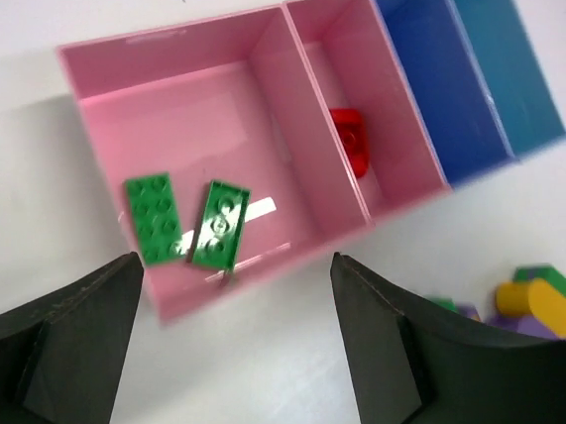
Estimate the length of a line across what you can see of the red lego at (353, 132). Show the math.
Real size ≈ 5.6 cm
Edge pixels: (344, 108), (368, 170)
Apparent size = √((368 - 344)² + (170 - 108)²) = 66 px
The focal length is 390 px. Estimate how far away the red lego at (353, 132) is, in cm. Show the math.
Distance = focal length × real size / apparent size = 390 × 5.6 / 66 = 33.1 cm
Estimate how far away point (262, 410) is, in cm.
29.2
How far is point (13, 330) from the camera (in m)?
0.08
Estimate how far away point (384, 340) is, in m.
0.09
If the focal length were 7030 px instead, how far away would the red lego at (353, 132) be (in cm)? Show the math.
Distance = focal length × real size / apparent size = 7030 × 5.6 / 66 = 596.5 cm
